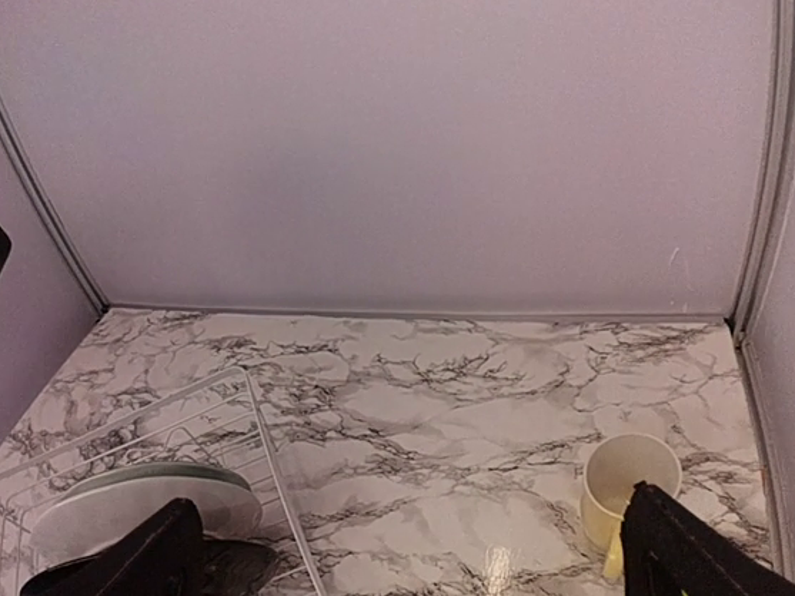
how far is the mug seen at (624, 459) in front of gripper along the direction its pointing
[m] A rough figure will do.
0.21
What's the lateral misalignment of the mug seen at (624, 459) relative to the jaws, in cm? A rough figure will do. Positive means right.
19
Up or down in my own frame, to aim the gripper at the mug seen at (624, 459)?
down
